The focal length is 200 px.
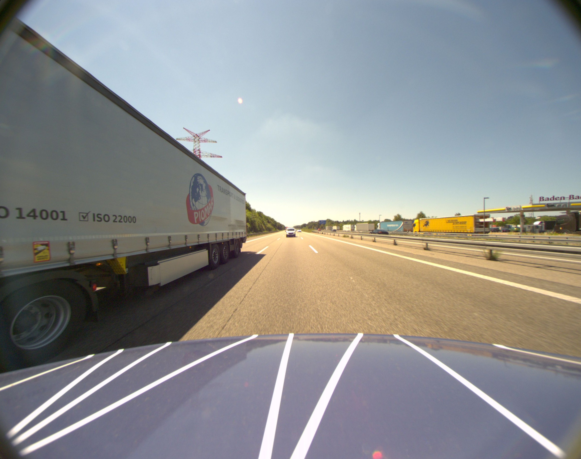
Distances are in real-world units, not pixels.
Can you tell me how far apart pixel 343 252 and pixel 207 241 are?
8.76 m

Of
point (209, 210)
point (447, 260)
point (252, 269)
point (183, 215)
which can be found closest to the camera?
point (183, 215)

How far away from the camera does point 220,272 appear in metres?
8.14

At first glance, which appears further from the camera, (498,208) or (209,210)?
(498,208)

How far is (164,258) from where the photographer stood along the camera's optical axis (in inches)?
228

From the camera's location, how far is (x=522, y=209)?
3812 centimetres

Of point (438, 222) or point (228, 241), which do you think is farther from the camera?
point (438, 222)

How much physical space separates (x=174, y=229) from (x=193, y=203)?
1.30 metres

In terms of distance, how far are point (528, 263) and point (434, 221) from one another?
3947cm

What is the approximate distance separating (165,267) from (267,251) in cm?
1042

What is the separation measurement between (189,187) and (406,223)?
193 ft

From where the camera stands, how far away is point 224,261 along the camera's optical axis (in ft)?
30.4

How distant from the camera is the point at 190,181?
620 cm

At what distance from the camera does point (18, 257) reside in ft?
7.35

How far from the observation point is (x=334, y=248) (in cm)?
1537

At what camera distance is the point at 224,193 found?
9.45 meters

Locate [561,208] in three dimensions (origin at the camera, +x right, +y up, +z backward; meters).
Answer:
(51.25, 4.44, -38.80)

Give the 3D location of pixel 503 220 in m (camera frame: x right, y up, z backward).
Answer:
(31.71, 1.74, -30.57)

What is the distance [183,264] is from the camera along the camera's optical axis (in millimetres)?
5760

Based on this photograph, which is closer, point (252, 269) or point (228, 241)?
point (252, 269)

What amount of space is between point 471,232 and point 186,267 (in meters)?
43.7

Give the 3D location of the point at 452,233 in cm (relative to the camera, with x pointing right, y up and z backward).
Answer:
(2681, -32, -3405)

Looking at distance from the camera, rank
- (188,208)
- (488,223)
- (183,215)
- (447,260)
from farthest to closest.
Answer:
(488,223)
(447,260)
(188,208)
(183,215)
